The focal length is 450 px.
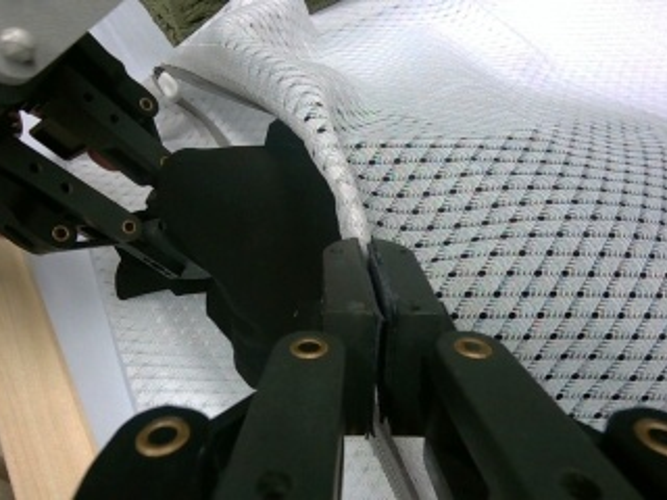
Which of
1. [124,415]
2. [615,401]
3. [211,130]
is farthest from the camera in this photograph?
[211,130]

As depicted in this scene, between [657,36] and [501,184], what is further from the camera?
[657,36]

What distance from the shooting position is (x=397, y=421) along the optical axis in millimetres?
81

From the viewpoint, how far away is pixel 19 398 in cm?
21.0

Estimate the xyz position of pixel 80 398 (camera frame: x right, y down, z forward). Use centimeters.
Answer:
(-11.2, 6.6, 19.6)

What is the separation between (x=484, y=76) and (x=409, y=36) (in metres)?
0.055

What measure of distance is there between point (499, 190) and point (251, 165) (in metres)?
0.093

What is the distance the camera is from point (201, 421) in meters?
0.060

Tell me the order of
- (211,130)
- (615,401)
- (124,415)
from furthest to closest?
(211,130) > (124,415) > (615,401)

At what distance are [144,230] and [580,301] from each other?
0.501 feet

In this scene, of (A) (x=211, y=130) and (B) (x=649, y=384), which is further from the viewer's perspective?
(A) (x=211, y=130)

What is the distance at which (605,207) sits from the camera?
0.564ft

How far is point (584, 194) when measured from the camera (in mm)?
174

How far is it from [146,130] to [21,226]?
5.7 cm

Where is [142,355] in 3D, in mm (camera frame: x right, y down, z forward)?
(-86, 48, 202)

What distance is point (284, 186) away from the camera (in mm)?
161

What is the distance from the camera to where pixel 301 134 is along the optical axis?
0.516ft

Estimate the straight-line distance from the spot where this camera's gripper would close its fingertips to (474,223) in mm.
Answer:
70

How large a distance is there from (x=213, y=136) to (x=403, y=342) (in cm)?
20.4

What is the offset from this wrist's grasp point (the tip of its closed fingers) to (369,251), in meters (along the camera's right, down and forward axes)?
(0.002, -0.006, 0.001)

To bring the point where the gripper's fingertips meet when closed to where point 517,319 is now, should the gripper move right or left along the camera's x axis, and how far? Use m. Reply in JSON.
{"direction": "right", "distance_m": 0.054}

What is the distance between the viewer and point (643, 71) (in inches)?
11.52

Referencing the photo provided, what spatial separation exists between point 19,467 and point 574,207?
0.258 metres

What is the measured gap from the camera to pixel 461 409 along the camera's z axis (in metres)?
0.062

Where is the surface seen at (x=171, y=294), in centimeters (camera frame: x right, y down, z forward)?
(-7.7, 2.1, 21.4)

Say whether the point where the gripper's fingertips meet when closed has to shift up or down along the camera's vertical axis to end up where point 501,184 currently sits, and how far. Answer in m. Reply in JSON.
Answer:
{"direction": "up", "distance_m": 0.031}
